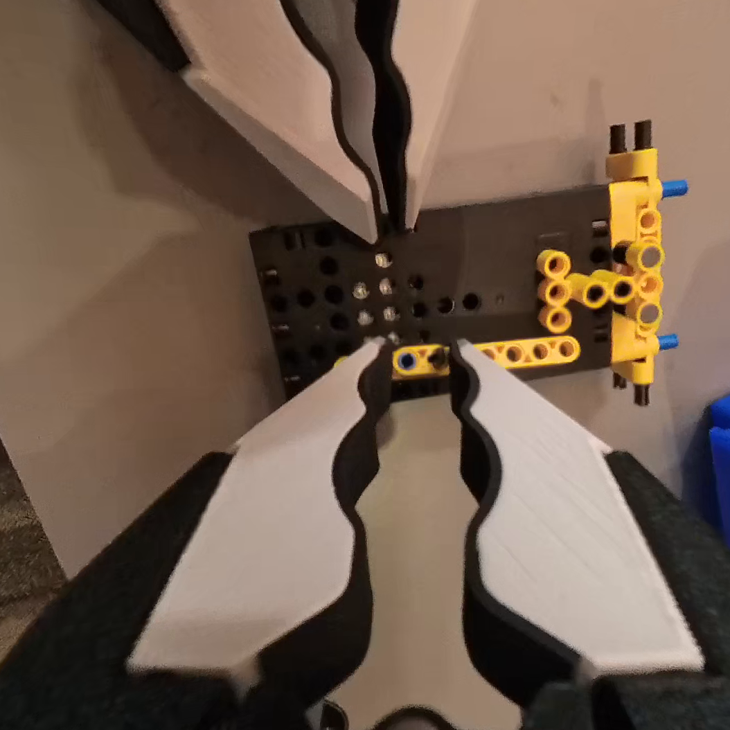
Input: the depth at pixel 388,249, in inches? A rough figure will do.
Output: Maybe 6 inches.
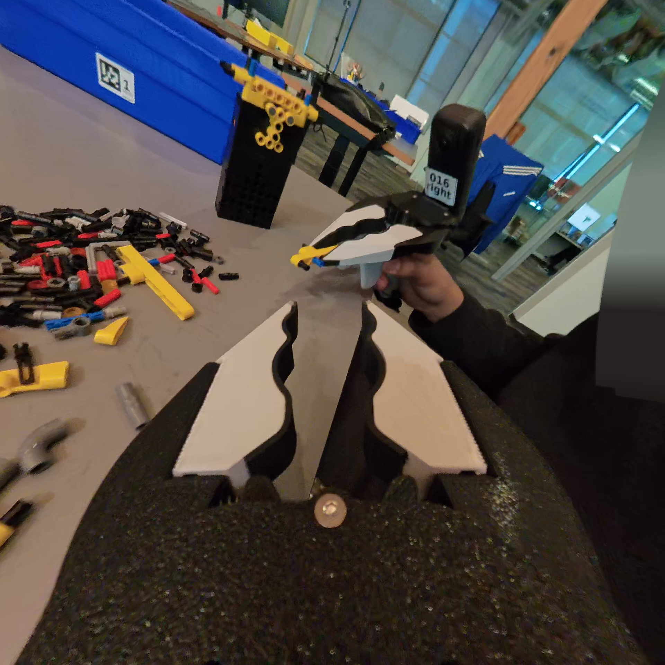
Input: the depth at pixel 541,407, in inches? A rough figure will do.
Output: Maybe 10 inches.
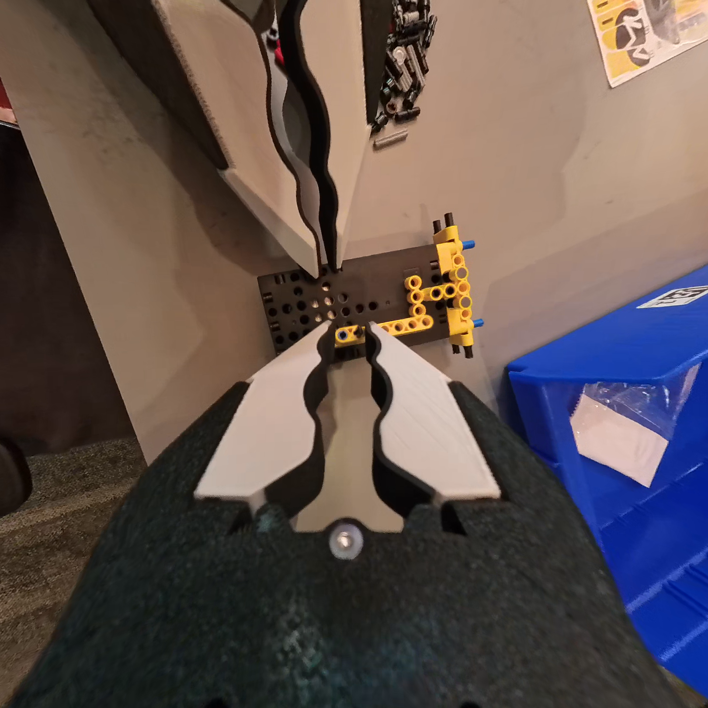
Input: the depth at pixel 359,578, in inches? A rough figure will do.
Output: Maybe 2 inches.
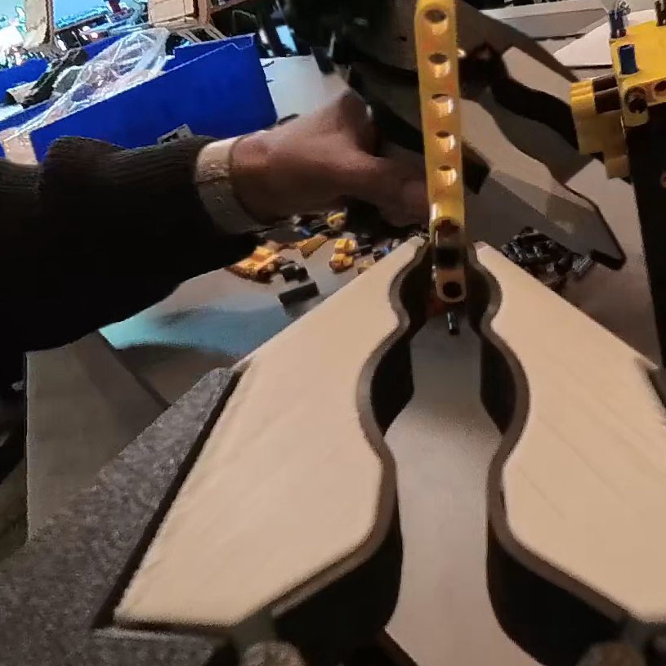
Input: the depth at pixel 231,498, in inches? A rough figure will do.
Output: Maybe 3 inches.
